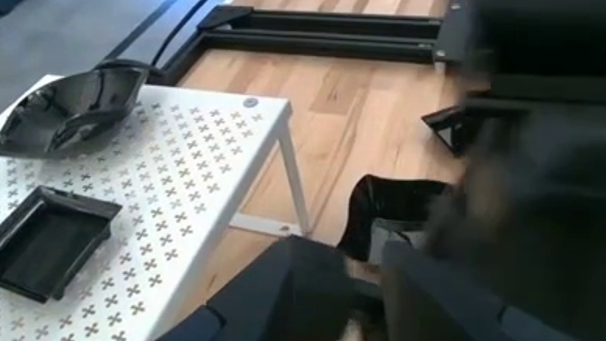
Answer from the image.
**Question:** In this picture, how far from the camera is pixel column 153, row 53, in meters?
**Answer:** 2.437m

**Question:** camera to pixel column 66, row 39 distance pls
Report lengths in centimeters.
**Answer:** 267.4cm

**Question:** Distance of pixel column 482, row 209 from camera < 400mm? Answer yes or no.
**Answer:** yes

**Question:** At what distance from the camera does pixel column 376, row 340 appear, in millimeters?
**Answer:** 255mm

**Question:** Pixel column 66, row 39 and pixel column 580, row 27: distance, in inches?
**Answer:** 114.8in

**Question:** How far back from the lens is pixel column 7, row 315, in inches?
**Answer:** 9.5in

